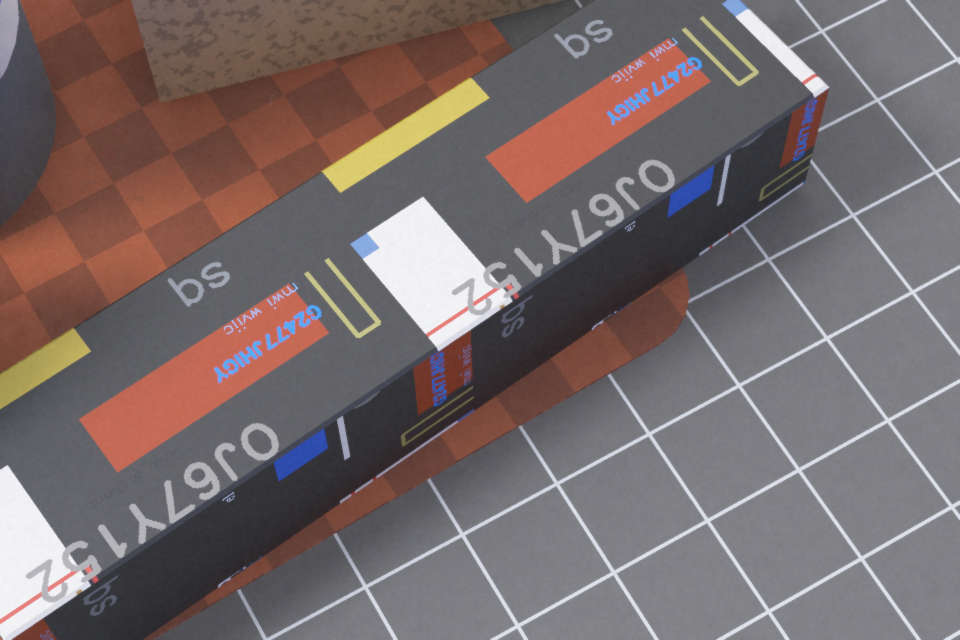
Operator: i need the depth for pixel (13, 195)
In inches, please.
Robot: It's 17.3 in away.
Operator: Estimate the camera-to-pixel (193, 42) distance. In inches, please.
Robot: I'd estimate 17.4 in.
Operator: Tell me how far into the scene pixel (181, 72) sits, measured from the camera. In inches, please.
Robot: It's roughly 17.7 in from the lens.
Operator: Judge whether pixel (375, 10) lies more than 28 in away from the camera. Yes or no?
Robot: No
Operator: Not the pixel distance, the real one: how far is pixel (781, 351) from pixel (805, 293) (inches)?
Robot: Just about 0.6 in.
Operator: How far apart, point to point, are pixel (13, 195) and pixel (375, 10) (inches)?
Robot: Looks like 3.7 in.
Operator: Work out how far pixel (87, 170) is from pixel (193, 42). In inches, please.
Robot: Close to 1.6 in.
